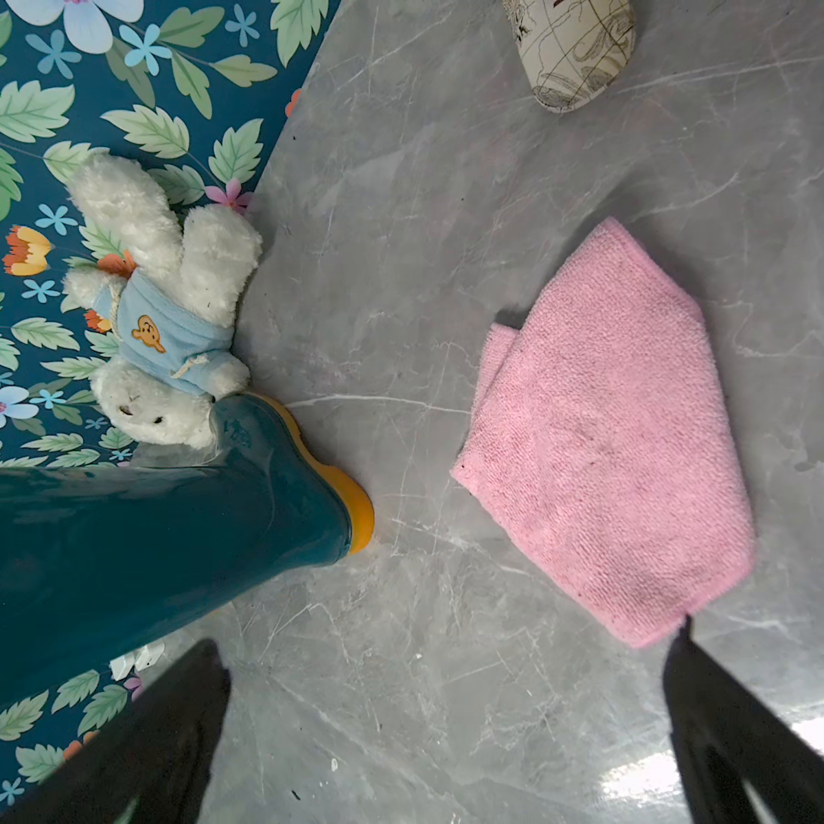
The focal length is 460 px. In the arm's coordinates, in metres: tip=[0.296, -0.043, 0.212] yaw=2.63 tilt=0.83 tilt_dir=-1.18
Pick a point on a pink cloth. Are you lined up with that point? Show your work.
Pink cloth: pixel (599, 461)
Spot straight below the gripper: (668, 515)
Error right in the picture ≈ -0.032 m
Error up in the picture ≈ 0.023 m
Picture right, in the arm's axes = (cos(yaw), sin(yaw)) = (cos(2.63), sin(2.63)) = (-0.872, 0.490)
Picture up, in the arm's axes = (-sin(yaw), cos(yaw)) = (-0.490, -0.872)
Move = error right * picture right + error up * picture up = -0.032 * (-0.872, 0.490) + 0.023 * (-0.490, -0.872) = (0.017, -0.036) m
New position = tip + move = (0.296, -0.043) + (0.017, -0.036) = (0.313, -0.079) m
Length of the move = sqrt(0.017^2 + (-0.036)^2) = 0.040 m
Lined up (within 0.02 m)? 0.040 >= 0.02, so no
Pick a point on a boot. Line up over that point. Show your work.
Boot: pixel (49, 568)
Spot straight below the gripper: (668, 515)
Error right in the picture ≈ -0.228 m
Error up in the picture ≈ -0.025 m
Picture right, in the arm's axes = (cos(yaw), sin(yaw)) = (cos(2.63), sin(2.63)) = (-0.872, 0.490)
Picture up, in the arm's axes = (-sin(yaw), cos(yaw)) = (-0.490, -0.872)
Move = error right * picture right + error up * picture up = -0.228 * (-0.872, 0.490) + (-0.025) * (-0.490, -0.872) = (0.211, -0.090) m
New position = tip + move = (0.296, -0.043) + (0.211, -0.090) = (0.507, -0.133) m
Length of the move = sqrt(0.211^2 + (-0.090)^2) = 0.229 m
Lined up to begin with (within 0.02 m)? 0.229 >= 0.02, so no
